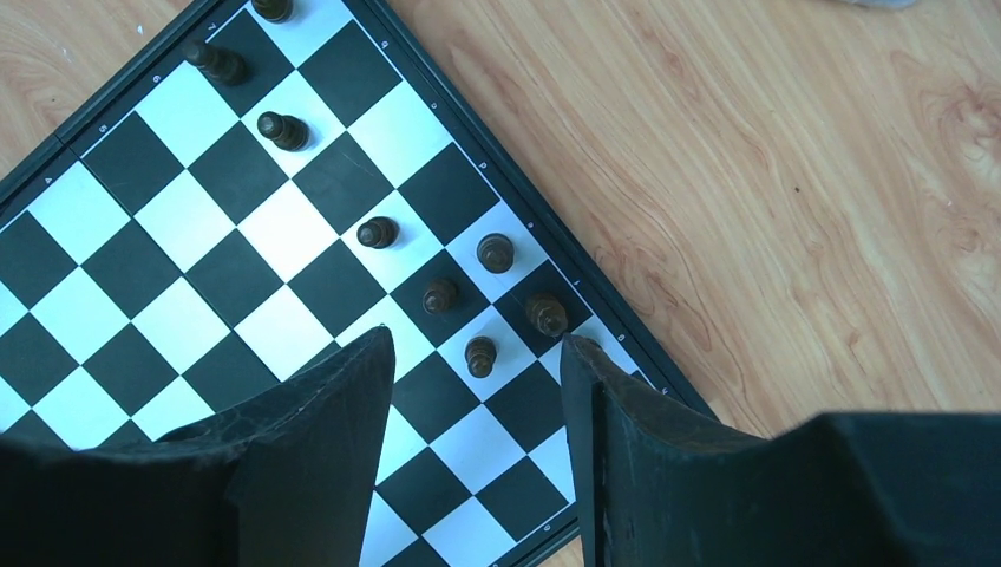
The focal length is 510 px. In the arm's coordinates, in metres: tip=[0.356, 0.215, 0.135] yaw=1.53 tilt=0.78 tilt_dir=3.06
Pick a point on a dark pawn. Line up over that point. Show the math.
Dark pawn: pixel (282, 129)
Where the gripper would land: (479, 297)
Gap right in the image ≈ -0.081 m
Gap up in the image ≈ 0.077 m
Image right, in the arm's axes = (cos(yaw), sin(yaw)) = (cos(1.53), sin(1.53)) = (0.041, 0.999)
Image up, in the arm's axes = (-sin(yaw), cos(yaw)) = (-0.999, 0.041)
Move = gap right · image right + gap up · image up = -0.081 · (0.041, 0.999) + 0.077 · (-0.999, 0.041) = (-0.080, -0.078) m
Target = tip + move = (0.356, 0.215) + (-0.080, -0.078) = (0.276, 0.137) m
Length of the move = √((-0.080)² + (-0.078)²) = 0.112 m
Lined up before the move (within 0.02 m)? 0.112 ≥ 0.02, so no
